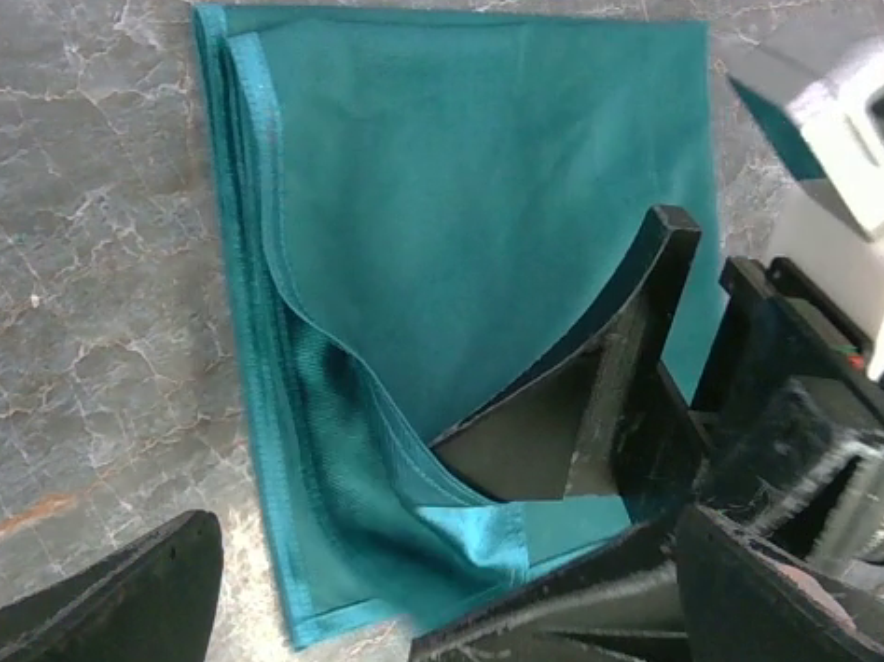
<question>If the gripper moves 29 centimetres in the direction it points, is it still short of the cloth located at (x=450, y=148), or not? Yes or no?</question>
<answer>No.</answer>
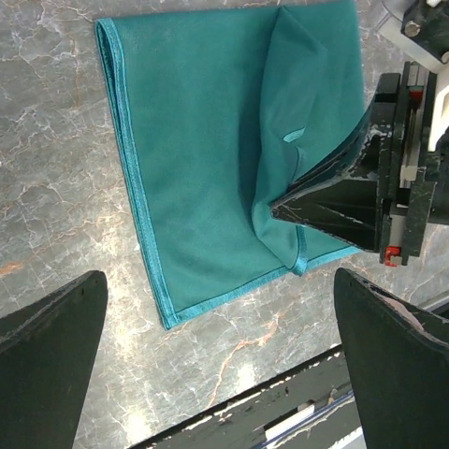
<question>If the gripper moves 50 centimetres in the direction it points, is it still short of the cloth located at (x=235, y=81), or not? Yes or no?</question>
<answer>No.</answer>
